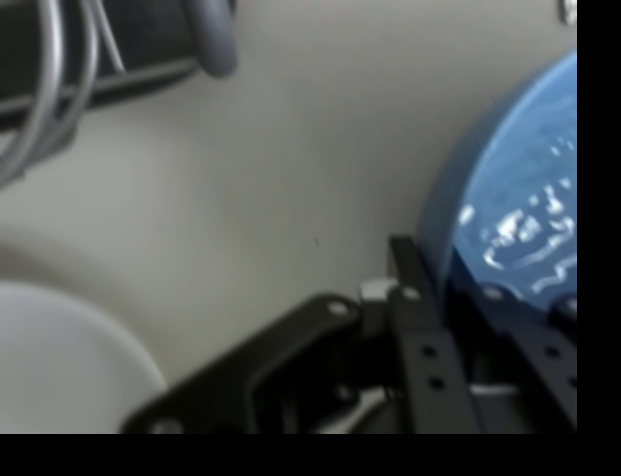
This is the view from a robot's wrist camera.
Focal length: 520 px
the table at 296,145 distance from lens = 23 cm.
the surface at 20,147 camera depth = 12 cm.
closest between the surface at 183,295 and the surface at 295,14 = The surface at 295,14.
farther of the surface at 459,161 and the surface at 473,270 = The surface at 473,270.
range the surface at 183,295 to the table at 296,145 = 9 cm.
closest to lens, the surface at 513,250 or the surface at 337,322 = The surface at 337,322.
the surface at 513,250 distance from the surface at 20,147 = 16 cm.
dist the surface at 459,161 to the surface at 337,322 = 6 cm.
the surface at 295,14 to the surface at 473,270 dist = 12 cm.
